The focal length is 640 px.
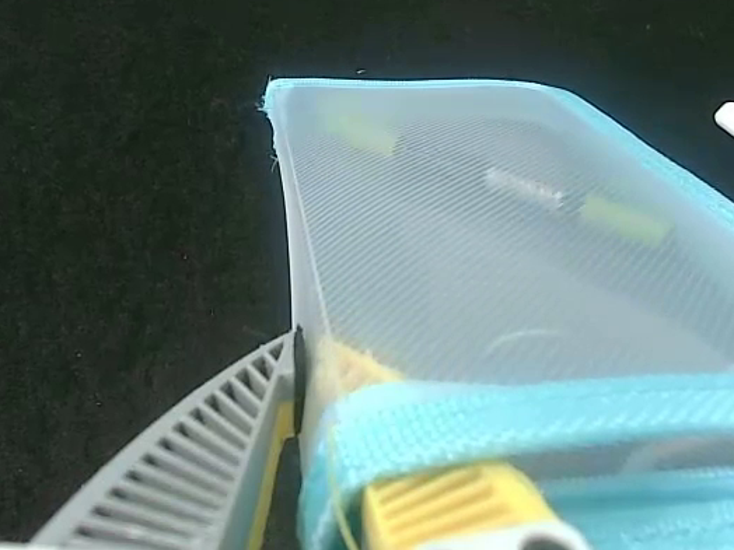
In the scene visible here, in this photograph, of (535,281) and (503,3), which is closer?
(535,281)

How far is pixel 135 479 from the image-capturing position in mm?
89

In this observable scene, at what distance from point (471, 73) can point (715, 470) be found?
0.740 ft

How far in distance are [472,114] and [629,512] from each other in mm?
189

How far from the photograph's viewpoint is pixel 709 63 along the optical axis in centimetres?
30.1

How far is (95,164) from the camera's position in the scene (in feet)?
0.926

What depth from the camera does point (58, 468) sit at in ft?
0.779

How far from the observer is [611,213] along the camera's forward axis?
0.770ft

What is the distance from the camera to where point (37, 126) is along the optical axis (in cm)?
28.9

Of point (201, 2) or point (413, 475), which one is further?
point (201, 2)

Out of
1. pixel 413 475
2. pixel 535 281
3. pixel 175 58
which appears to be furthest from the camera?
pixel 175 58

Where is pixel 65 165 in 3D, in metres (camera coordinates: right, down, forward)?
(-0.133, -0.048, 0.282)

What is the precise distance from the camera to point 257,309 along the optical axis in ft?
0.845

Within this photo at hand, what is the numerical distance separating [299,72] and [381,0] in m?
0.058

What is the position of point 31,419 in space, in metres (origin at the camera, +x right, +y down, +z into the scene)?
(-0.127, 0.055, 0.244)

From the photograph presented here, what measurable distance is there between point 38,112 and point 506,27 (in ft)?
0.734

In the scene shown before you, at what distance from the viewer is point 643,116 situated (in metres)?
0.291

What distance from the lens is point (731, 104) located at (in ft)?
0.939

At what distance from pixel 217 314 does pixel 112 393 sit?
4.9 cm

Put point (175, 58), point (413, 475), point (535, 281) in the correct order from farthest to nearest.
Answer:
point (175, 58)
point (535, 281)
point (413, 475)

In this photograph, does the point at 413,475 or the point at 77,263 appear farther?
the point at 77,263

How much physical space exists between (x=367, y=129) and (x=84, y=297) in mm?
134

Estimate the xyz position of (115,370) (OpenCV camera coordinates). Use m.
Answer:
(-0.098, 0.037, 0.250)
